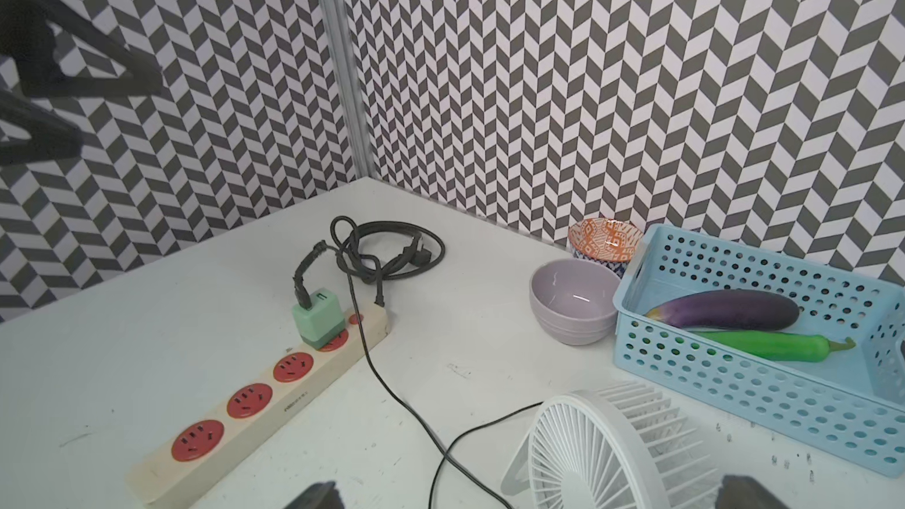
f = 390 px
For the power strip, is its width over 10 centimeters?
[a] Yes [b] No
[b]
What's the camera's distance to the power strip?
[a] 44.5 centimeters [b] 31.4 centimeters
[b]
